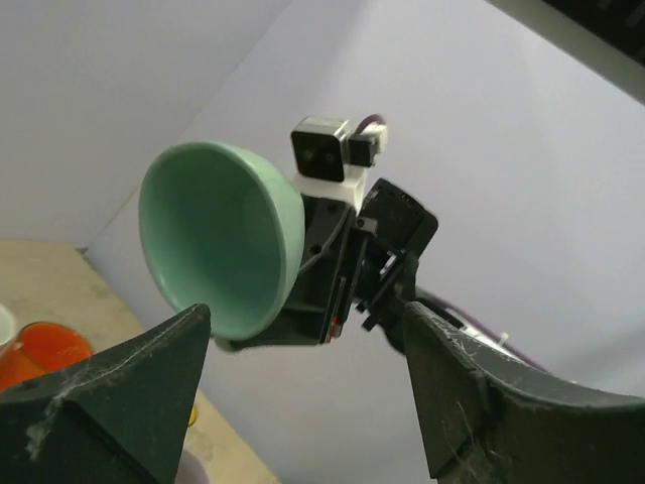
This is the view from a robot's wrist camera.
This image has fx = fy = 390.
### Give me the range from the camera to the surface at (35, 180).
1: 57.9 in
2: 26.8 in
3: 12.4 in
4: 5.7 in
2

### I'd like the distance from the camera to the surface at (442, 345).
1: 3.9 in
2: 8.4 in
1

### What distance is the surface at (418, 160) from the camera at?
1: 29.5 in
2: 54.5 in
3: 16.0 in
1

